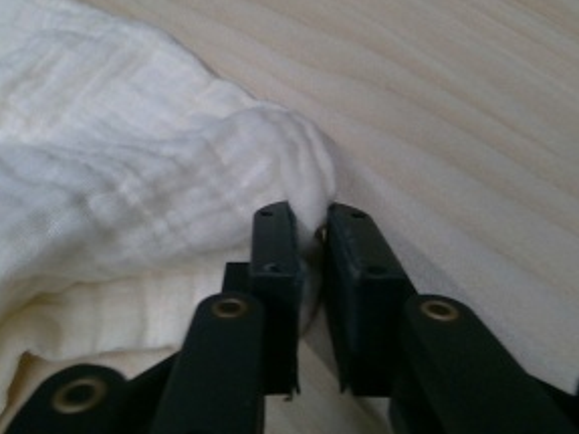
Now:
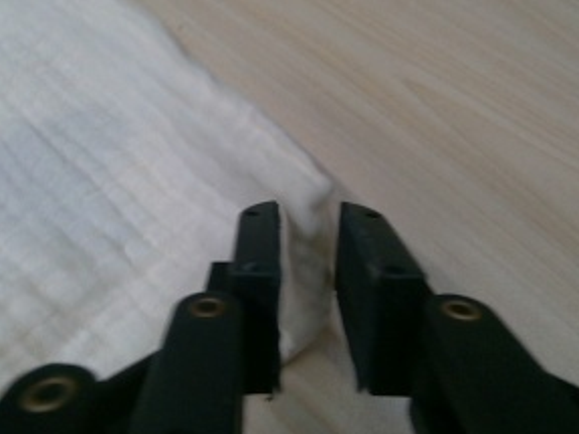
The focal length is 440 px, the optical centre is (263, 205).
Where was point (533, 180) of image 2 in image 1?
out of view
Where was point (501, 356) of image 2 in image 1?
on the gripper
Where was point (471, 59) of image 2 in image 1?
out of view
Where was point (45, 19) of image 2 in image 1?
out of view
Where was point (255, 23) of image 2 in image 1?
out of view
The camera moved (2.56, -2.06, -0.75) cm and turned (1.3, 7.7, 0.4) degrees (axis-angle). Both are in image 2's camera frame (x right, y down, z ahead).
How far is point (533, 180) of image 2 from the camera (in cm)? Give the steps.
In image 1: out of view, so can't triangulate
Estimated depth ≈ 14.5 cm
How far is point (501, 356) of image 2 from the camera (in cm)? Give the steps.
In image 1: it moves with the camera, so can't triangulate
Estimated depth ≈ 5.8 cm
